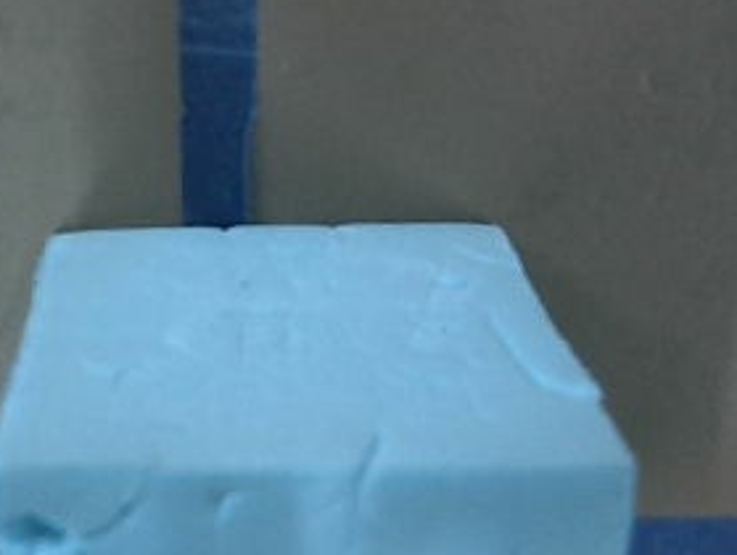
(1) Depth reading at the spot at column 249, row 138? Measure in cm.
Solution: 16.0 centimeters
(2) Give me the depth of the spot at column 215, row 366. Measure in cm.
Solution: 12.9 centimeters
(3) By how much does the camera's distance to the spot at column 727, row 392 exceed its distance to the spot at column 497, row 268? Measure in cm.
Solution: 3.0 centimeters
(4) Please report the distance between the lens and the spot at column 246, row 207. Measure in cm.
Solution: 16.4 centimeters
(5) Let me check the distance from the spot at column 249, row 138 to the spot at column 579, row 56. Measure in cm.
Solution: 4.3 centimeters
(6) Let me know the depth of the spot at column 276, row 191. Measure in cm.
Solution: 16.4 centimeters
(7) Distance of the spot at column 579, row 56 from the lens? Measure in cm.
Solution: 16.1 centimeters
